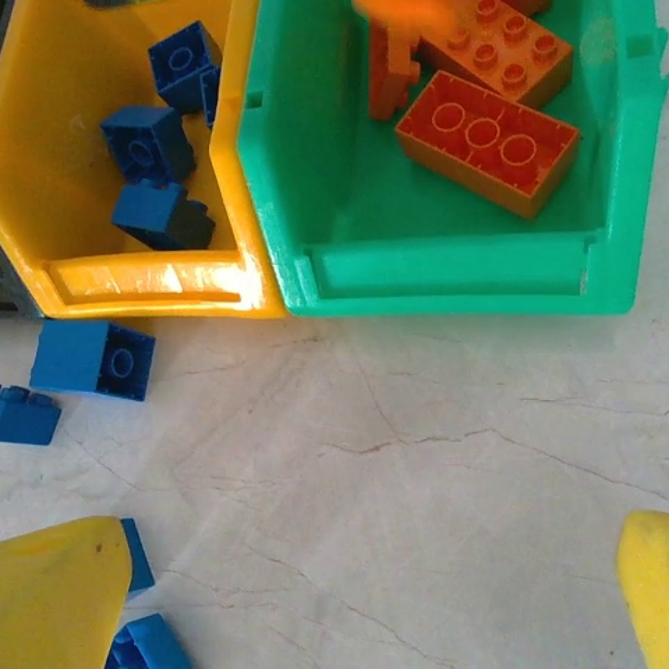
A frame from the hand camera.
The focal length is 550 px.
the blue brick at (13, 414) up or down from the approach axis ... Down.
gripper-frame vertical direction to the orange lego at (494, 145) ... Up.
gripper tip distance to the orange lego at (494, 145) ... 6.4 in.
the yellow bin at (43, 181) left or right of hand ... Left.
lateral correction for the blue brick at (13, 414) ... Left.
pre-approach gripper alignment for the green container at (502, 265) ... 1.7 in right, 0.6 in up.
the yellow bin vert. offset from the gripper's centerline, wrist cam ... 1.1 in up.
